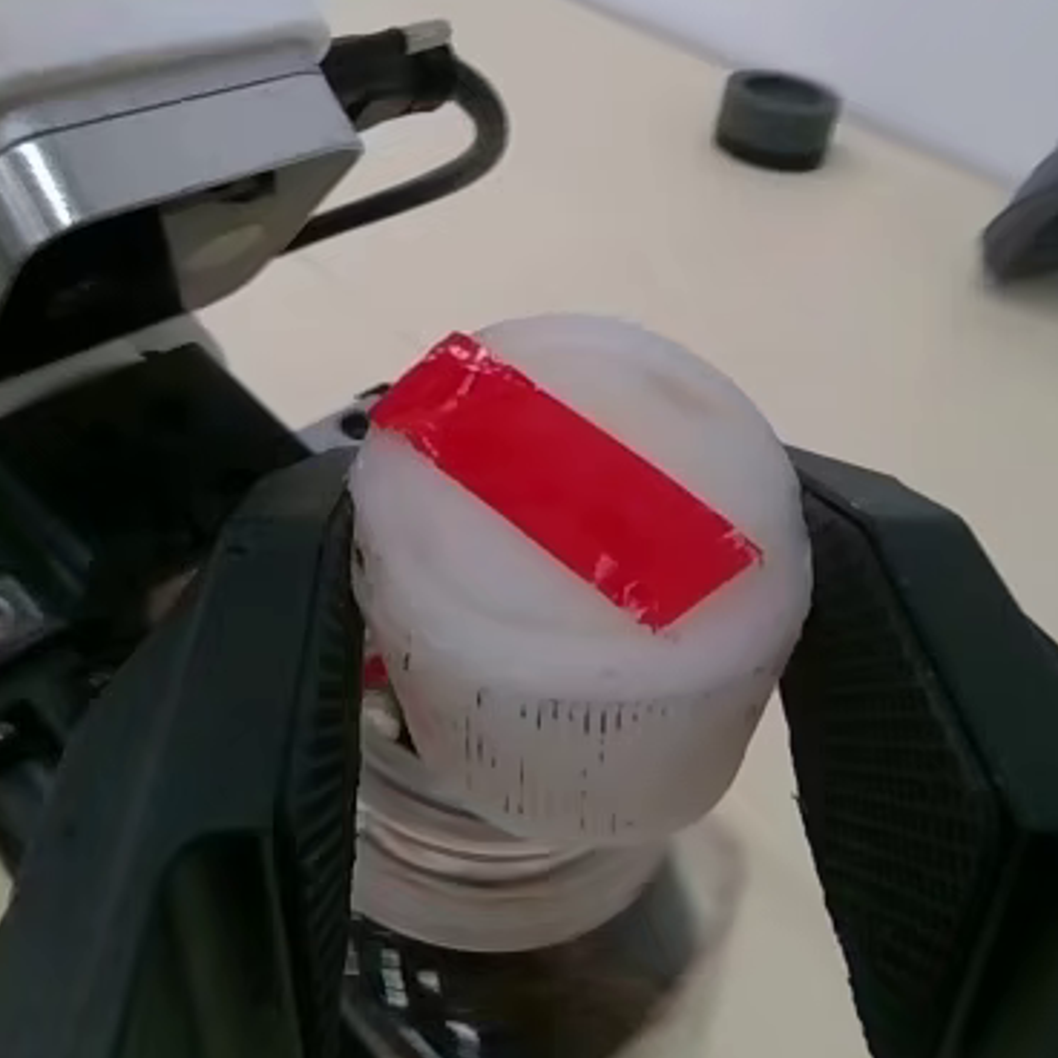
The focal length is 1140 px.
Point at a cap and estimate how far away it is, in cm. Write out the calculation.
Location: (567, 521)
Edges: (574, 316), (591, 842)
Span in the image = sqrt((591 - 574)**2 + (842 - 316)**2) = 526 px
Actual span ~ 4.0 cm
Depth = focal length * actual span / span in the image = 1140 * 4.0 / 526 = 8.7 cm
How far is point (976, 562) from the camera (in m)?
0.074
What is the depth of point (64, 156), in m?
0.100
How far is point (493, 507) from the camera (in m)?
0.082
